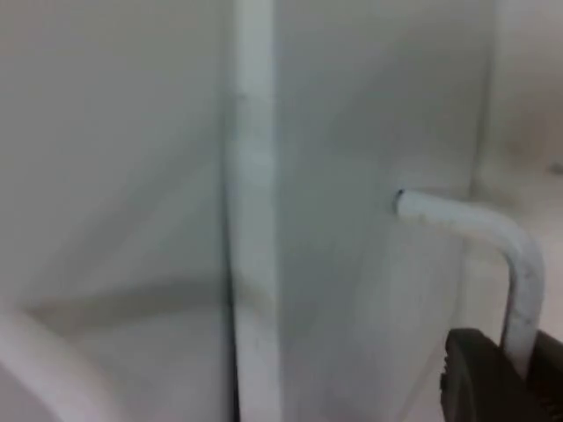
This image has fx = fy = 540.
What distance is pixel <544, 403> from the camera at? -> The range from the camera to pixel <544, 403> is 10.4cm.
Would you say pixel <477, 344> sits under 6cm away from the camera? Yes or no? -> No
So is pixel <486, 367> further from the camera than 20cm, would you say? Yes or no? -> No
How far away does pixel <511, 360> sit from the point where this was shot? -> In camera coordinates, pixel <511, 360> has a depth of 11.0cm.
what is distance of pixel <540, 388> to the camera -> Measured from the camera, pixel <540, 388> is 10.6cm away.
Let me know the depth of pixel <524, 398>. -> The depth of pixel <524, 398> is 8.8cm.
